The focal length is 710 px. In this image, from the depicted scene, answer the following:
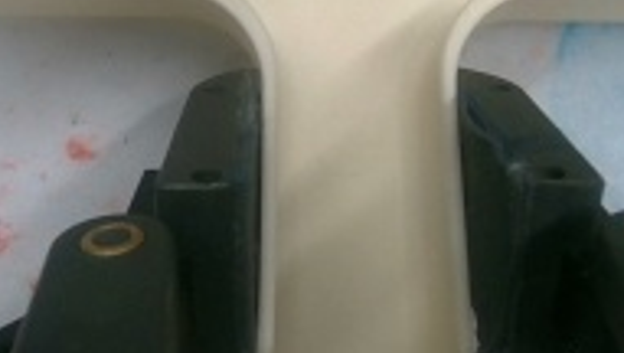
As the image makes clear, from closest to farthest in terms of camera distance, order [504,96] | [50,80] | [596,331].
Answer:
[596,331], [504,96], [50,80]

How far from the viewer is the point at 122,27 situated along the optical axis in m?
0.11

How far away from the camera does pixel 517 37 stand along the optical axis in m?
0.11

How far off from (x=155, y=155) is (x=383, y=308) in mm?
43

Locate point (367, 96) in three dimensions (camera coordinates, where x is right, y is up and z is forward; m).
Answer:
(0.008, 0.012, 0.103)

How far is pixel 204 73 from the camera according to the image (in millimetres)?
108

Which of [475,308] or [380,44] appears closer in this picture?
[475,308]

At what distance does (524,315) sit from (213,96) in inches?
1.69

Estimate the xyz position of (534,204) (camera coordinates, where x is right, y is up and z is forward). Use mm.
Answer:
(21, -3, 67)

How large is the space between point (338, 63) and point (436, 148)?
0.02 m

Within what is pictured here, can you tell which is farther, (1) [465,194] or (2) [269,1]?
(2) [269,1]

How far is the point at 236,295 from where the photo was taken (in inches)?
2.68

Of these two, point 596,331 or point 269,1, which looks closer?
point 596,331

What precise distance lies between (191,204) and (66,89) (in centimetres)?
5.6

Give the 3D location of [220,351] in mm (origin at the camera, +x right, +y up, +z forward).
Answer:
(-9, -17, 71)

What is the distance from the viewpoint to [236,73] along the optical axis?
3.56 inches

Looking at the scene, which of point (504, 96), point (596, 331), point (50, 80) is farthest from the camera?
point (50, 80)

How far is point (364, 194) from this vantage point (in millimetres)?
100

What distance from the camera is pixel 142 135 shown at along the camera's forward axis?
0.11 m

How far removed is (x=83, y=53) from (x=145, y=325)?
0.244 ft

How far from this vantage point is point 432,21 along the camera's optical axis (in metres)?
0.11

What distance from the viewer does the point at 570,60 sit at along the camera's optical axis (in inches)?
4.57

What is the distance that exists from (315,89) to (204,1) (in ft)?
0.07
